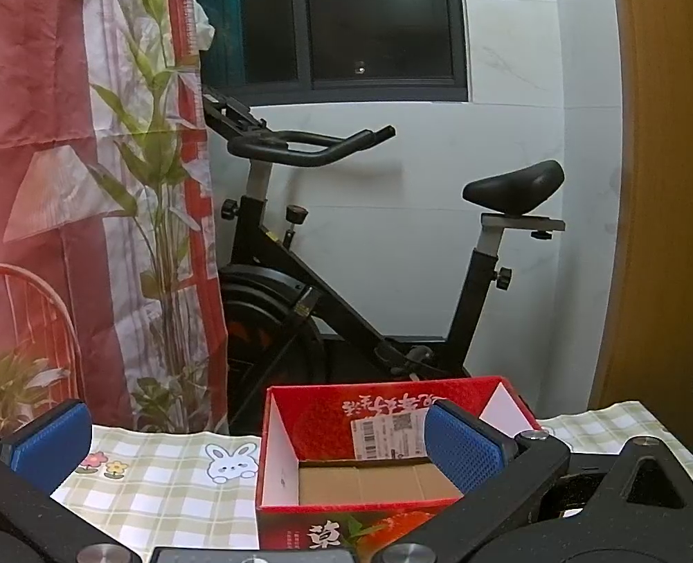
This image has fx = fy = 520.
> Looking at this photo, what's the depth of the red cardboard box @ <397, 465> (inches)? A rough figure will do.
26 inches
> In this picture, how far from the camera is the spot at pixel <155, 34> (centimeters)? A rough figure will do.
89 centimeters
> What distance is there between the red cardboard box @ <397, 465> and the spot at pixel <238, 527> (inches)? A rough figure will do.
9 inches
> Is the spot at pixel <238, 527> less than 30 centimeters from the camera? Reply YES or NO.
NO
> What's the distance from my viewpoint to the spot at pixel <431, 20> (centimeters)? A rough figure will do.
144 centimeters
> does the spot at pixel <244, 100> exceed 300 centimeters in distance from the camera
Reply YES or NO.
NO
